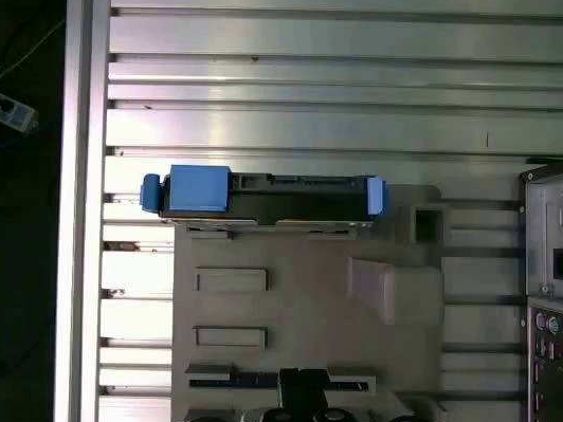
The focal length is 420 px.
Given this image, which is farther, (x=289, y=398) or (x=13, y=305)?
(x=13, y=305)

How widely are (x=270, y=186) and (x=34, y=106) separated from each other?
48.56 inches

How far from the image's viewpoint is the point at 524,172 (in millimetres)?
346

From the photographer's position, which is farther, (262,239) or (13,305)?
(13,305)

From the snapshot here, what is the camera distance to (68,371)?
33.5 cm

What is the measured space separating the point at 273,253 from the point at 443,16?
0.249 m

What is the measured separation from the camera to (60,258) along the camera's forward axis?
0.342 metres

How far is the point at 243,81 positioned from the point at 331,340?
22.6 centimetres

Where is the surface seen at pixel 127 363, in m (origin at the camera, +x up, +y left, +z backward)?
(-0.126, 0.127, -0.339)

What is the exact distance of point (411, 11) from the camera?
0.363 metres

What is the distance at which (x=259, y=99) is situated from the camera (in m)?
0.357

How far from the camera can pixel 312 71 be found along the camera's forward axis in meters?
0.359

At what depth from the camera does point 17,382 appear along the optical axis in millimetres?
1126

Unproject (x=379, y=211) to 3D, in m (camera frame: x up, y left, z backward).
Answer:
(0.000, -0.043, -0.186)

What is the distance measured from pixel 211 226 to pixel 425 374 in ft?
0.696

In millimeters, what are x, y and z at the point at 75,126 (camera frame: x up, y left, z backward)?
(71, 173, -350)

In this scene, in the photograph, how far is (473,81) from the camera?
1.182 ft

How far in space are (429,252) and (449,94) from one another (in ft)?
0.441

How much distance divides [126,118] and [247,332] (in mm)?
204

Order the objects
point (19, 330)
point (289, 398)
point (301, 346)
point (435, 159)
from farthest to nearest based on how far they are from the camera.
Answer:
point (19, 330), point (435, 159), point (301, 346), point (289, 398)

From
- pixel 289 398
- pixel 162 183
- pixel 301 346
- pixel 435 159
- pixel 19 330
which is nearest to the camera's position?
pixel 289 398

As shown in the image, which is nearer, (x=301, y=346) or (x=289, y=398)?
(x=289, y=398)

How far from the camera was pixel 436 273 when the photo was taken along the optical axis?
0.669 ft
